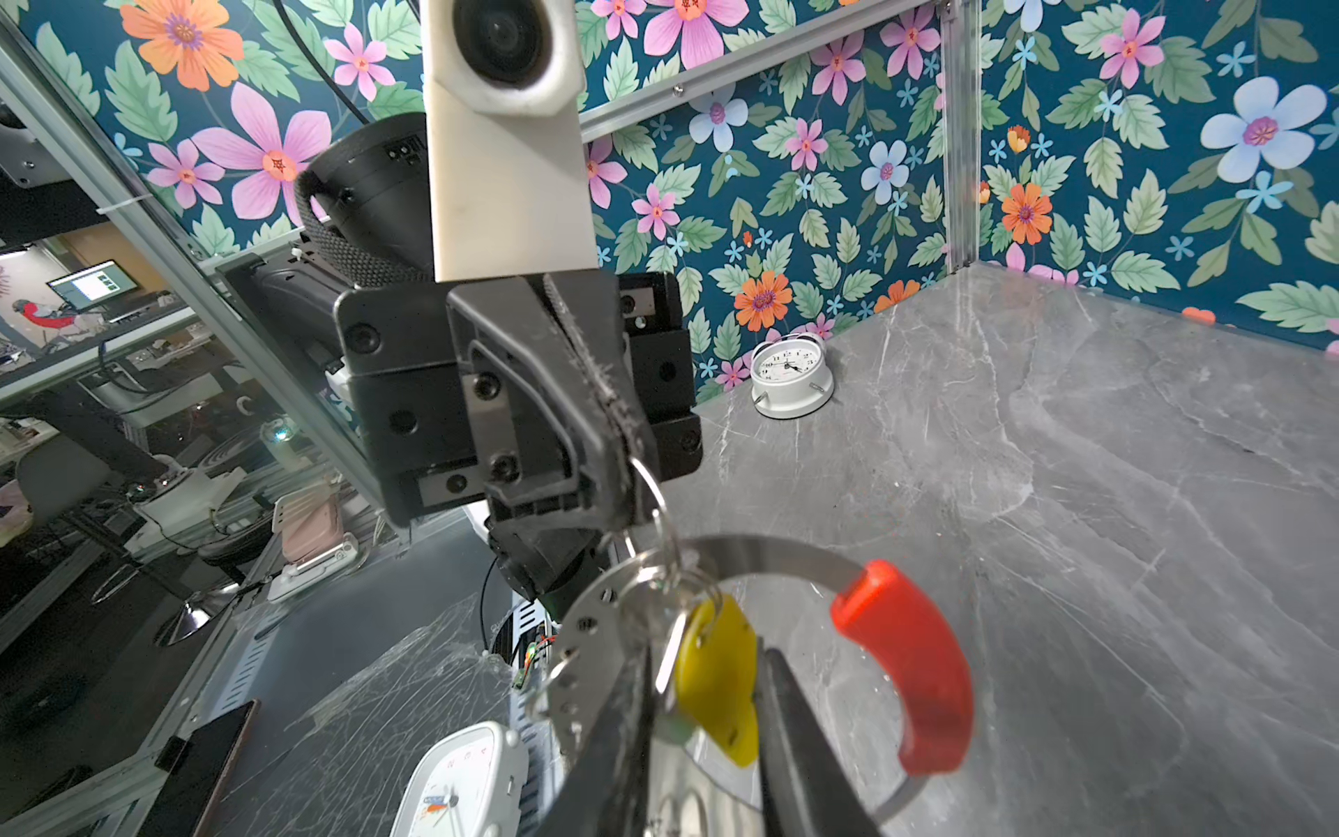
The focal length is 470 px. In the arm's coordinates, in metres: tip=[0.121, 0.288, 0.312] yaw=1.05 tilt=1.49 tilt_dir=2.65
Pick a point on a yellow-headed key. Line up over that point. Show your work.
Yellow-headed key: pixel (716, 688)
Where the gripper would land: (696, 671)
Gap right in the picture ≈ 0.004 m
Gap up in the picture ≈ -0.006 m
Picture right, in the arm's axes = (cos(yaw), sin(yaw)) = (cos(1.05), sin(1.05)) = (0.498, 0.867)
Picture up, in the arm's axes = (-sin(yaw), cos(yaw)) = (-0.867, 0.498)
Move = gap right × picture right + gap up × picture up = 0.004 × (0.498, 0.867) + (-0.006) × (-0.867, 0.498) = (0.007, 0.000) m
Target = tip + move = (0.121, 0.288) + (0.007, 0.000) = (0.128, 0.288) m
Length of the move = √(0.007² + 0.000²) = 0.007 m
Lined up already (within 0.02 m)? 0.007 < 0.02, so yes
